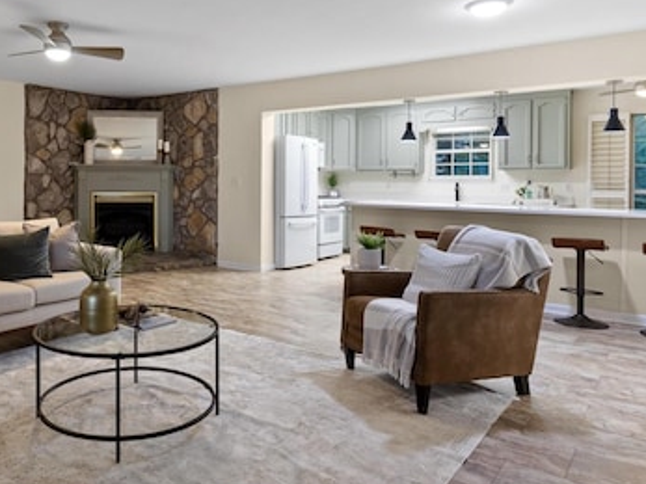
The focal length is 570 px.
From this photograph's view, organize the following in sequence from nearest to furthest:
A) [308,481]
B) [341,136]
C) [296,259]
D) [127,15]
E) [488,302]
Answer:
[308,481] → [488,302] → [127,15] → [296,259] → [341,136]

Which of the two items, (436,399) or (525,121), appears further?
(525,121)

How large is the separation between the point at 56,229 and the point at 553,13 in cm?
413

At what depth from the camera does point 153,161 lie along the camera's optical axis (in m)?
7.91

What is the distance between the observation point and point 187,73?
6.33 m

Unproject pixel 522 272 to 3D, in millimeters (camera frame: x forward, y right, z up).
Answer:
(3399, 1056, -152)

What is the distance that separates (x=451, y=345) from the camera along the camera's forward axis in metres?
3.21

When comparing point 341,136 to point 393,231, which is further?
point 341,136

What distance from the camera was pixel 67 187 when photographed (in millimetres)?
7544

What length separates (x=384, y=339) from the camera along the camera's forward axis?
336cm

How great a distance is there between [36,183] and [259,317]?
13.8 feet

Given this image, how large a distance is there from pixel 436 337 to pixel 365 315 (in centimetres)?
47

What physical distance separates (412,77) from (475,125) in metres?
2.61

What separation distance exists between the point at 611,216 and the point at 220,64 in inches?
154

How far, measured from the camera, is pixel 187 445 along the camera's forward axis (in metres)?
2.58

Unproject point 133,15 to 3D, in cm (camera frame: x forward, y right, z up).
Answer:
(399, -143, 172)

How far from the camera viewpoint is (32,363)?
11.4 ft

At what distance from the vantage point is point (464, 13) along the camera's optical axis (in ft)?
14.1

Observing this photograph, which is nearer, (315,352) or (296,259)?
(315,352)

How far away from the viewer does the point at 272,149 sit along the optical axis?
738 cm

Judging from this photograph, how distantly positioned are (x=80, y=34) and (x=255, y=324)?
287 centimetres

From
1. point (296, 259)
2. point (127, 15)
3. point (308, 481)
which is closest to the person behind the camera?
point (308, 481)

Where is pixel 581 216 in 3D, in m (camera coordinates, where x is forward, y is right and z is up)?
(5.59, 2.24, 0.25)
